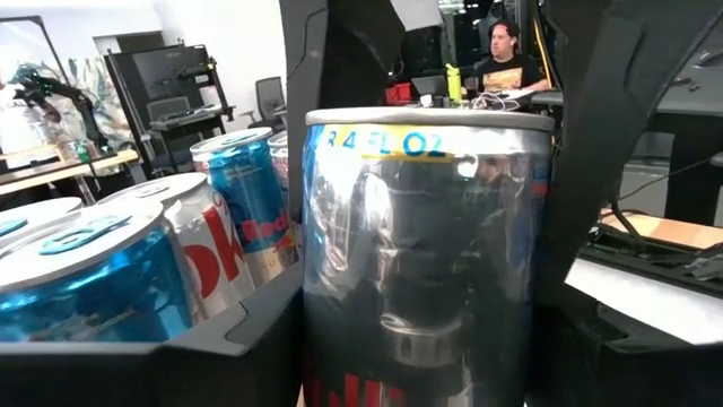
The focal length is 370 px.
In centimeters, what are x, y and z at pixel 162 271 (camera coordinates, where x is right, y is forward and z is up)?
(-6.0, 10.8, -1.9)

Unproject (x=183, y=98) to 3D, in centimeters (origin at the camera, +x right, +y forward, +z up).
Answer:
(-158.6, 317.7, 94.7)

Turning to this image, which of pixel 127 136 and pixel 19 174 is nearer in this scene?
pixel 19 174

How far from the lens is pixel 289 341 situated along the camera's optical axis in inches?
2.34

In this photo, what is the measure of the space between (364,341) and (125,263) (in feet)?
0.236

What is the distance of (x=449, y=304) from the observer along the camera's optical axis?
64 millimetres

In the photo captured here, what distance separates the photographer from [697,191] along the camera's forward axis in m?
0.638

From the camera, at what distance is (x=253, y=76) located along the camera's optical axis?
12.976ft

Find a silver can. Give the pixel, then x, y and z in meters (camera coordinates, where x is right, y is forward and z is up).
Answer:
(424, 254), at (0.010, 0.064, -0.008)

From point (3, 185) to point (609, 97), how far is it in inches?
130.48

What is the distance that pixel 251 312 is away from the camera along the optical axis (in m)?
0.070

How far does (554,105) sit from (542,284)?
2.943 feet

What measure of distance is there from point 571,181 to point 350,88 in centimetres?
6.6

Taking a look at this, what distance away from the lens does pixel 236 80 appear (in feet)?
12.778

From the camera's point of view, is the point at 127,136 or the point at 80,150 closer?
the point at 80,150

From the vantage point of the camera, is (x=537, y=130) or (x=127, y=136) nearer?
(x=537, y=130)

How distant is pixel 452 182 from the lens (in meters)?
0.062

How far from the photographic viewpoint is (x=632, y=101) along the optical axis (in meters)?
0.063
